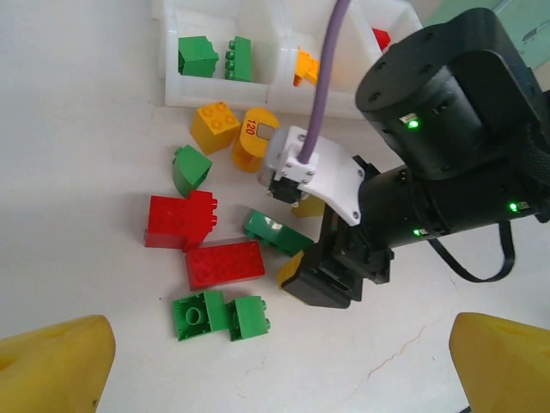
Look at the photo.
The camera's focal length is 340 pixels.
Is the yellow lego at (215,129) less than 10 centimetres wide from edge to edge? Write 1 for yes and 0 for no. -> 1
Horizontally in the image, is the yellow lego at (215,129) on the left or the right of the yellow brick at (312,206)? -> left
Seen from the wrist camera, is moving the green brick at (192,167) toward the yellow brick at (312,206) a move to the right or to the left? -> right
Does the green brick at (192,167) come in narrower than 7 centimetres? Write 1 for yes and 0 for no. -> 1
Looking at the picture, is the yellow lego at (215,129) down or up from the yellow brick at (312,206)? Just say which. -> up
